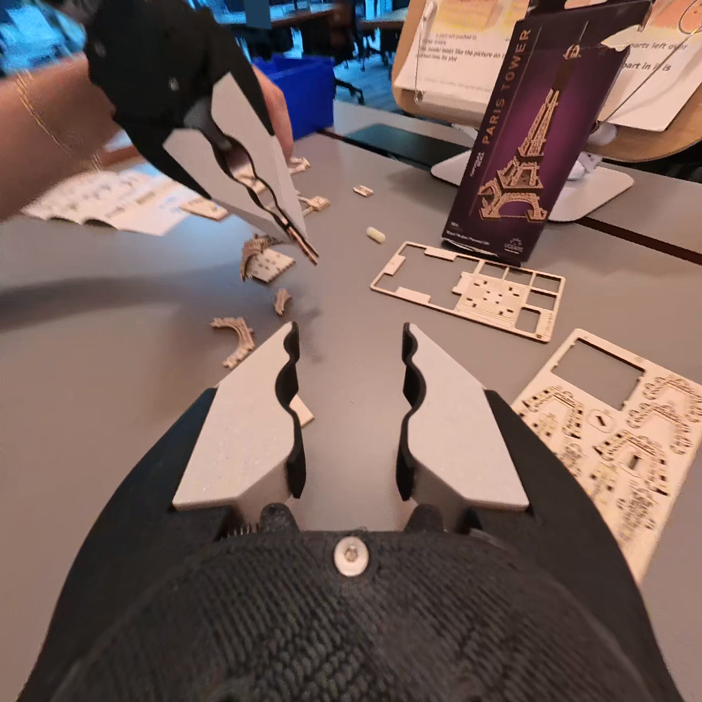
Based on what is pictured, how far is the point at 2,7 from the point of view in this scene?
335.5cm

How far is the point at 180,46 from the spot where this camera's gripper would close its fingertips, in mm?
195

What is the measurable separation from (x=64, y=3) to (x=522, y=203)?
1.082ft

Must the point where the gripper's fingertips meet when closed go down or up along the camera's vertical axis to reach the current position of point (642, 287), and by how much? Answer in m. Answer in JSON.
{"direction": "up", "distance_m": 0.043}

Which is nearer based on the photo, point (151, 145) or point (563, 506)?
point (563, 506)

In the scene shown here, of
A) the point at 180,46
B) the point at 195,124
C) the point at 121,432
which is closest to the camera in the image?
the point at 180,46

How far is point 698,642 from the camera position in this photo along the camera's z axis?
132mm

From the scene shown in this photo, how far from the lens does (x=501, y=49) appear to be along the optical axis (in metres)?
0.289

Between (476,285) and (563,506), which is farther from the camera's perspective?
(476,285)

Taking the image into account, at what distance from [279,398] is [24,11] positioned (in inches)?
249.60

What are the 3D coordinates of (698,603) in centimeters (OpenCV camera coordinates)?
(16.5, 12.0, 14.0)

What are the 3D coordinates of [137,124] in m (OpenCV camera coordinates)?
(-0.137, -0.145, 0.188)

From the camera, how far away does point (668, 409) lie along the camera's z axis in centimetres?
19.5

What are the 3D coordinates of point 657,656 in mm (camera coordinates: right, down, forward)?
(44, 44, 43)

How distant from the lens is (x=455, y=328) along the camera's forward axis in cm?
26.0

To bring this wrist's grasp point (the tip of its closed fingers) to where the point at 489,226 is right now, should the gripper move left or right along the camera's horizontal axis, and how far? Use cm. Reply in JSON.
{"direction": "right", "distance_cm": 13.9}

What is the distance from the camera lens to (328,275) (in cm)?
32.2

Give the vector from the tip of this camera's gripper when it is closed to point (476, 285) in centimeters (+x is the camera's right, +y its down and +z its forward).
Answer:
(12.2, -5.0, 13.5)

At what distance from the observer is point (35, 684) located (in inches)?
1.58

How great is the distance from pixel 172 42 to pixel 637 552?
38.1 centimetres

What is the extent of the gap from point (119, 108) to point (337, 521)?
0.940 ft

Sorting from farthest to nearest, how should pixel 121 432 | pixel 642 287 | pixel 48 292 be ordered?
pixel 48 292, pixel 642 287, pixel 121 432

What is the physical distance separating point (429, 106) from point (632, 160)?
0.695ft

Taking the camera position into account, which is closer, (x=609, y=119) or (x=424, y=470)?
(x=424, y=470)

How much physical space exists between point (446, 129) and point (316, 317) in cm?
52.7

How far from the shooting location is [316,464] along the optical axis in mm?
198

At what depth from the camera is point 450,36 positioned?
1.046 feet
